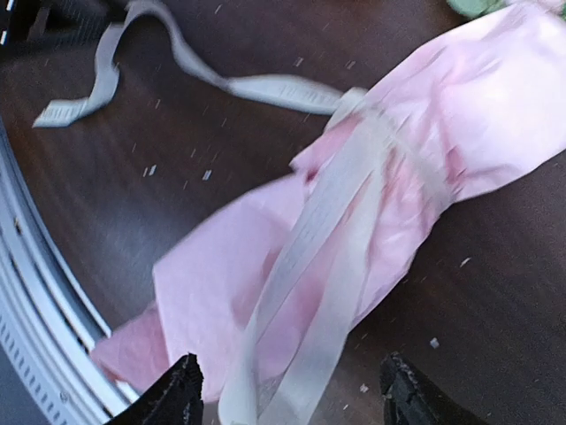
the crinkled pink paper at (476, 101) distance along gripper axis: 0.105 metres
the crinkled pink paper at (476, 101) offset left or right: right by 0.115 metres
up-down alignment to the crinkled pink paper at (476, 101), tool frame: up by 0.088 metres
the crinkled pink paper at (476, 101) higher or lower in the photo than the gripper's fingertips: higher
